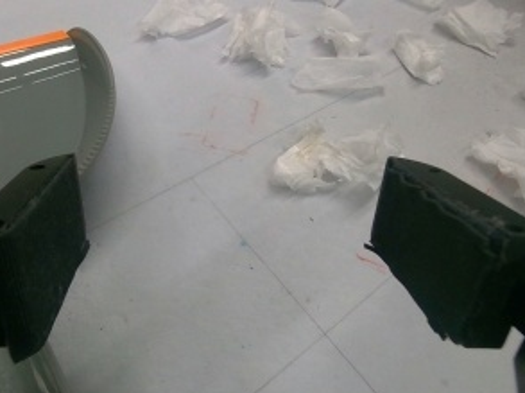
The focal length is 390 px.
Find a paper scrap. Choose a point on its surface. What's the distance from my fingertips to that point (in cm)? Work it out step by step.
Where the fingertips would meet: at (223, 198), depth ~ 10.8 cm
Paper scrap: at (176, 18), depth ~ 25.7 cm
Ahead = object depth - fingertip depth = 25.7 - 10.8 = 14.9 cm
Right of the fingertips ~ -2.5 cm
Down from the fingertips ~ -12.6 cm
Distance = sqrt(ahead**2 + right**2 + down**2) = sqrt(14.9**2 + (-2.5)**2 + (-12.6)**2) = 19.7 cm
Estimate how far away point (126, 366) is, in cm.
14.2
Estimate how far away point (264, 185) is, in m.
0.192
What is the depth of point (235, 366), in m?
0.145
